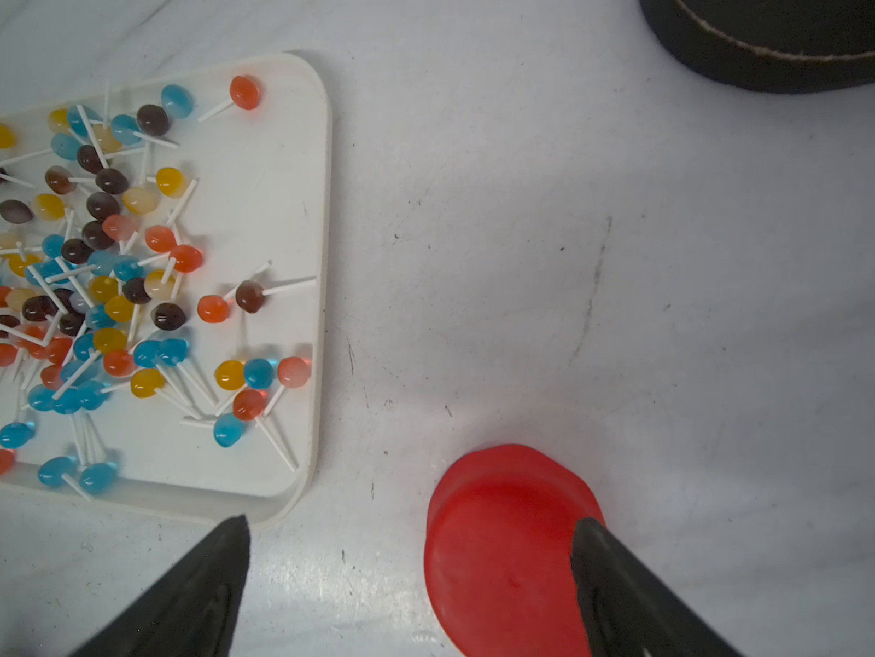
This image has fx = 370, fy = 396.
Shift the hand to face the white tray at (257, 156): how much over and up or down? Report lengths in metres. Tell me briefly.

0.084 m left and 0.077 m up.

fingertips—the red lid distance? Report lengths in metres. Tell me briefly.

0.045 m away.

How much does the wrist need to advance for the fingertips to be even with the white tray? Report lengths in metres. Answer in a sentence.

The white tray is 0.154 m ahead.

